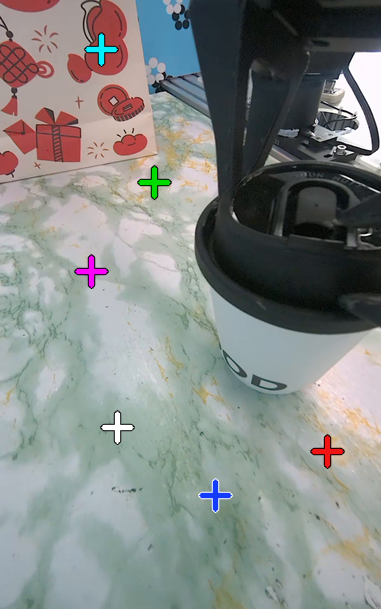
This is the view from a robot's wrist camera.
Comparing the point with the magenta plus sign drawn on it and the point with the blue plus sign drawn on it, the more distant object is the point with the magenta plus sign drawn on it.
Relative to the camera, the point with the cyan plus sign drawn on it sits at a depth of 26 centimeters.
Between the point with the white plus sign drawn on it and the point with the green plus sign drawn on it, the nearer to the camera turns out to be the point with the white plus sign drawn on it.
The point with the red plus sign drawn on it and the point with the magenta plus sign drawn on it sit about 20 centimeters from each other.
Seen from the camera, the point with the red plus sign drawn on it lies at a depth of 18 centimeters.
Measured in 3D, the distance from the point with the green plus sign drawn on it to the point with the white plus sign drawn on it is 26 centimeters.
